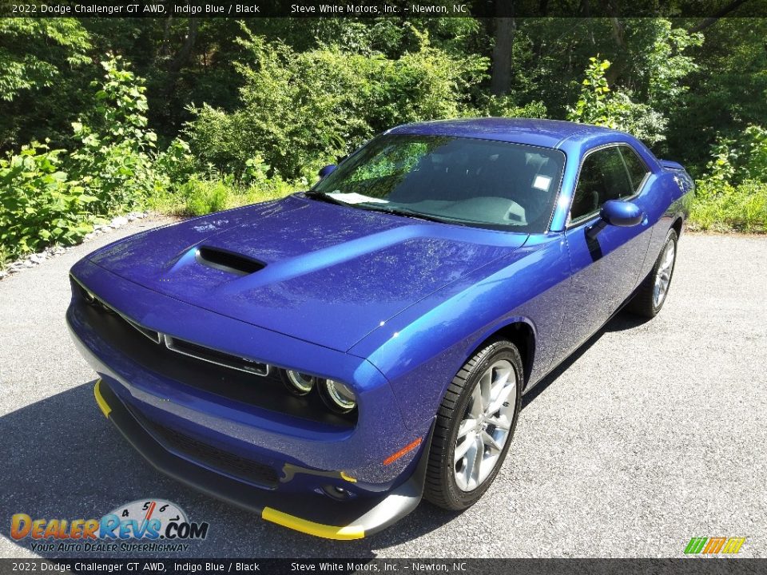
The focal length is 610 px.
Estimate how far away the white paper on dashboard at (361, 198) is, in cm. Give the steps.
Opposite edges: (326, 194), (388, 201)
Real size ≈ 36.3 cm
Apparent size = sqrt((388 - 326)^2 + (201 - 194)^2) = 62 px
Depth = focal length * real size / apparent size = 610 * 36.3 / 62 = 357.1 cm
